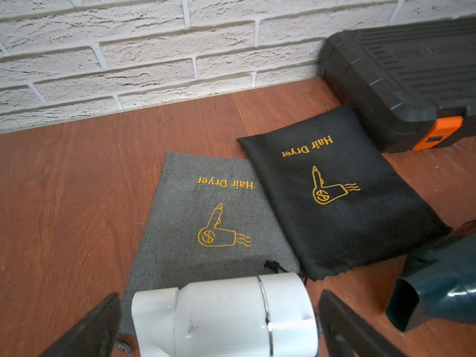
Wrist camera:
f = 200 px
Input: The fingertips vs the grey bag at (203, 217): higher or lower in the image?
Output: lower
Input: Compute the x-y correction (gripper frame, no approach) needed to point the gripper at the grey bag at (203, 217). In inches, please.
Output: 1 left, 3 down
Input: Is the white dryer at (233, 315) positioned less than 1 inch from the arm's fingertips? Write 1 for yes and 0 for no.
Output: 0
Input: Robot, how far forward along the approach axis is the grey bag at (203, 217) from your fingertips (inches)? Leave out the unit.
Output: 7
